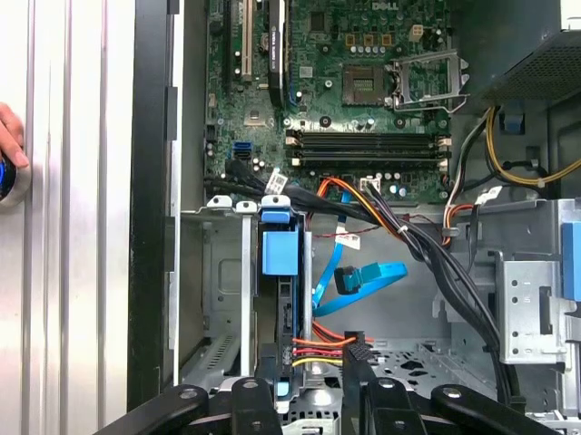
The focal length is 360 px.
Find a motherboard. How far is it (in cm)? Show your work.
Pixel: (311, 77)
Opposite edges: (207, 96), (439, 101)
Apparent size = sqrt((439 - 207)^2 + (101 - 96)^2) = 232 px
True size ≈ 22.8 cm
Distance = focal length * true size / apparent size = 360 * 22.8 / 232 = 35.4 cm
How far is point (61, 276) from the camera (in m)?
0.38
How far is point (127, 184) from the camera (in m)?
0.38
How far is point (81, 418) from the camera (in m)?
0.37
